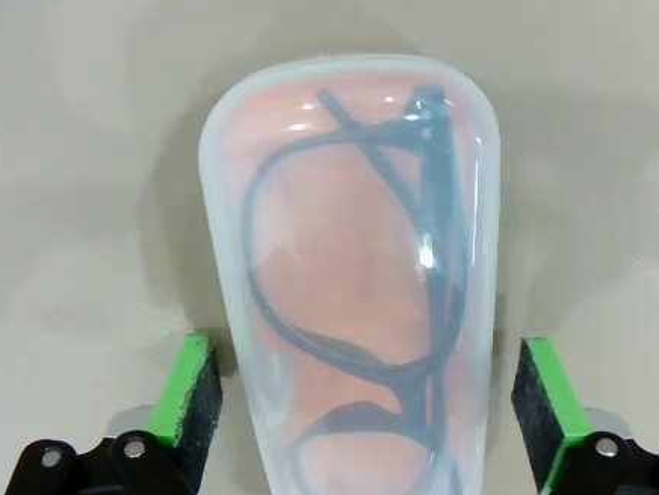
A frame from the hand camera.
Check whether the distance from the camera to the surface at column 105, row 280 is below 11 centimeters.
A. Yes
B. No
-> B
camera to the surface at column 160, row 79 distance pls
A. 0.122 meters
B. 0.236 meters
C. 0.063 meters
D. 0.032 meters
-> A
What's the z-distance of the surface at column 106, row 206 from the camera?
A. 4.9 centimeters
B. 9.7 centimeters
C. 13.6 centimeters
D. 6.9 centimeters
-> C
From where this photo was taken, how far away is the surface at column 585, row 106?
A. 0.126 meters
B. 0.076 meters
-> A
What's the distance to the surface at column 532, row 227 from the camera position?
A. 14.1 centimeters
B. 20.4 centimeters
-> A
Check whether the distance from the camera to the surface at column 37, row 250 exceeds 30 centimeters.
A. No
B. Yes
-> A
